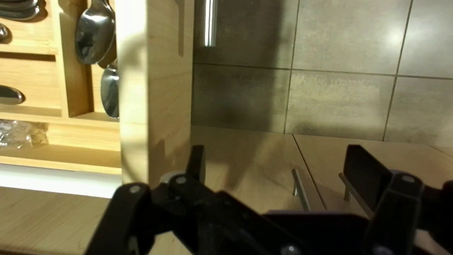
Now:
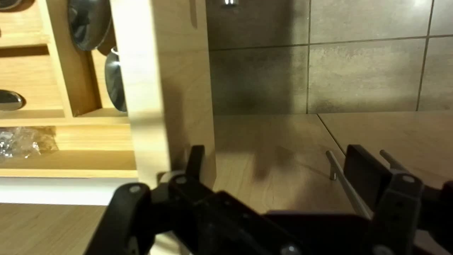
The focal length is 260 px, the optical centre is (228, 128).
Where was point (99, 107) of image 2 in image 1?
[92, 110]
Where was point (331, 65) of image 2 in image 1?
[309, 91]
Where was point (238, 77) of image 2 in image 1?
[223, 92]
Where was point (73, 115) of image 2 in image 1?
[69, 116]
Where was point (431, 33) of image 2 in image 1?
[399, 72]
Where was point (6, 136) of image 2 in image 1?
[5, 127]
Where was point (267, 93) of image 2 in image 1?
[249, 109]
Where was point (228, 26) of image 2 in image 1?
[218, 43]
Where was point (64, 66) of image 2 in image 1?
[66, 74]
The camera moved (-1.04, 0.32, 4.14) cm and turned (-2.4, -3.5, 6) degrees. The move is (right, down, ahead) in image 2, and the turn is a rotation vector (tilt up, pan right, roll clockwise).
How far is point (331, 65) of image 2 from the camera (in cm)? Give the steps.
In image 1: (309, 91)
Lens distortion: small
With the camera's turn undone = (309, 91) rotated by (2.4, 3.5, -6) degrees = (322, 70)
Shift in x = 322 - 331 = -9 px, too small to triangulate
Depth ~ 85.4 cm
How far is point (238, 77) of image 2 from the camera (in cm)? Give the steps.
In image 1: (223, 92)
Lens distortion: small
With the camera's turn undone = (223, 92) rotated by (2.4, 3.5, -6) degrees = (235, 81)
Shift in y = 81 - 77 = 4 px, too small to triangulate
Depth ~ 90.9 cm
